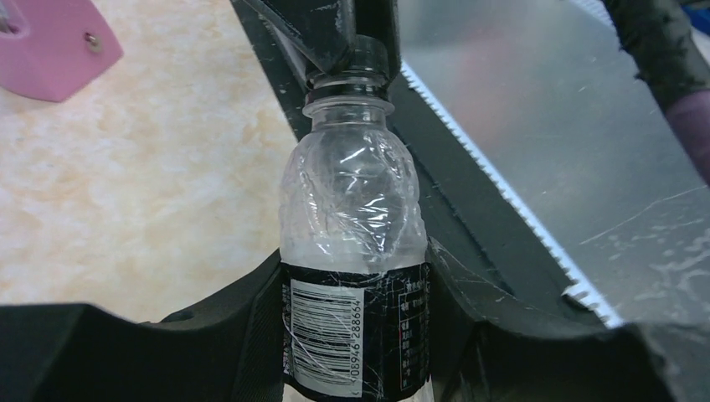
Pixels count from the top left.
Does the spot at (686, 255) fall at a range of less than 21 centimeters from the camera? Return a boolean. Answer: False
What is the depth value of the spot at (228, 249) (centimeters)? Answer: 29.4
Could you estimate how far the spot at (200, 121) is from the camera (centimeters)? Answer: 37.6
Is the spot at (686, 383) less than 6 centimeters from the camera? Return a boolean. Answer: True
distance the spot at (143, 281) and the spot at (62, 182)
Use centimeters. Answer: 13.7
Give the depth of the spot at (62, 182) relative to the camera. Use centimeters. Answer: 32.0
For this image, determine the depth of the spot at (143, 281). Use centimeters. Answer: 27.3
